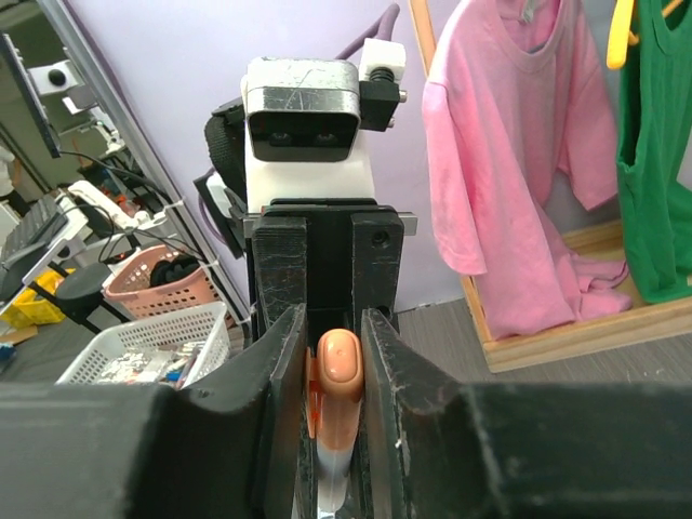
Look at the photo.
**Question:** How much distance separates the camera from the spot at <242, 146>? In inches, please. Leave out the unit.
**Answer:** 9.7

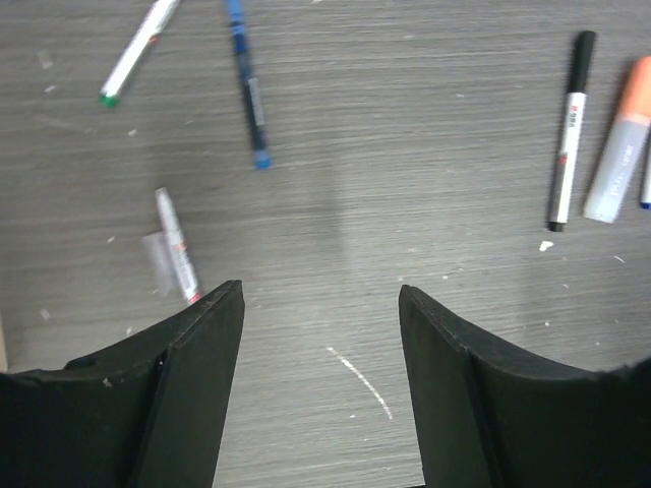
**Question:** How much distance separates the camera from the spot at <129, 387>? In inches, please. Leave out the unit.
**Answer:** 2.4

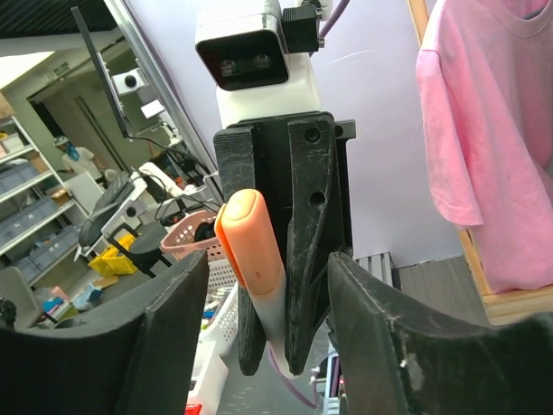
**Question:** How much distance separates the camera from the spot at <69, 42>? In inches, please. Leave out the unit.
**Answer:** 166.3

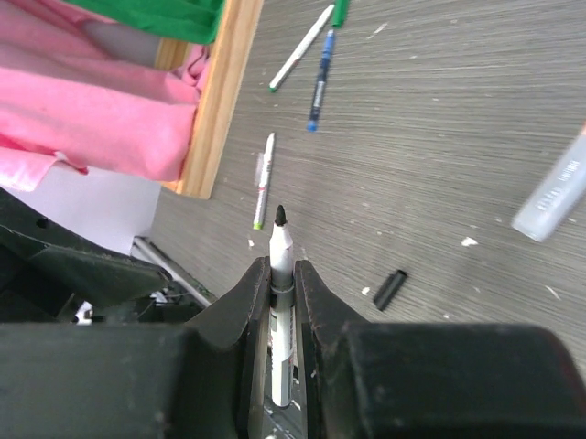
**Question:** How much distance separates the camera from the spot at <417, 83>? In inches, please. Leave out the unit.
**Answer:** 13.2

